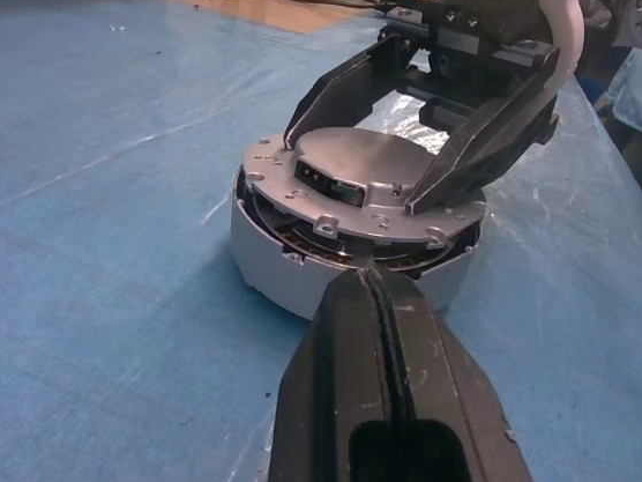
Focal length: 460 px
farther from camera: pixel column 323, row 164 or pixel column 203, row 79? Pixel column 203, row 79
How far from pixel column 554, row 303 is pixel column 639, row 320? ~1.5 inches
What distance is the housing wall at column 277, row 261 from the camera at? ~5.7 inches
Say which is nearer to the lens: pixel column 234, row 141 or pixel column 159, row 364. Pixel column 159, row 364
Along the viewing direction, how far away is pixel column 87, row 405? ~4.9 inches
How far do you reckon pixel column 203, row 79 is from the housing wall at column 277, row 261? ~10.6 inches
how far away is pixel column 639, row 320 from the camera in this shot ~7.9 inches
